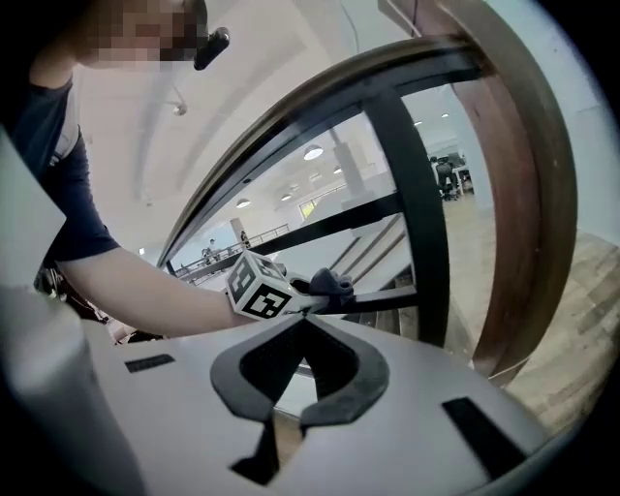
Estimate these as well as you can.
(1) Let me check the distance from the cloth at pixel (x=329, y=286) to pixel (x=255, y=318).
Solution: Around 149 millimeters
(2) What is the depth value of the cloth at pixel (x=329, y=286)?
Solution: Around 279 millimeters
(3) How much farther from the camera is pixel (x=399, y=229) than pixel (x=441, y=198)?
Solution: Around 1263 millimeters
(4) Seen from the camera, which is farther off, pixel (x=299, y=263) or pixel (x=250, y=262)?
Solution: Pixel (x=299, y=263)
(5) Which object, pixel (x=265, y=290) or pixel (x=354, y=204), has more distance to the camera?
Solution: Pixel (x=354, y=204)
